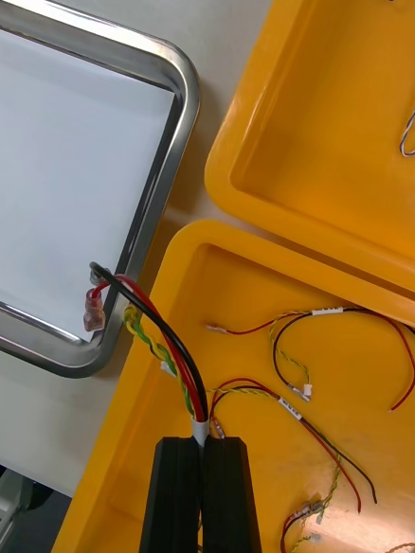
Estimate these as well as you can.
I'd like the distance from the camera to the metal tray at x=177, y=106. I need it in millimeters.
269
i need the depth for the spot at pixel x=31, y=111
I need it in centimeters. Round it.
29
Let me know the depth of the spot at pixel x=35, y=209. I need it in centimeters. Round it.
30
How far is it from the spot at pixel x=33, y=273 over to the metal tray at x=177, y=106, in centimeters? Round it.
18
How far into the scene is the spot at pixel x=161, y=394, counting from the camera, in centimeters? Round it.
32
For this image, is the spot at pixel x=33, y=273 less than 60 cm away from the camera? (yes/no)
yes
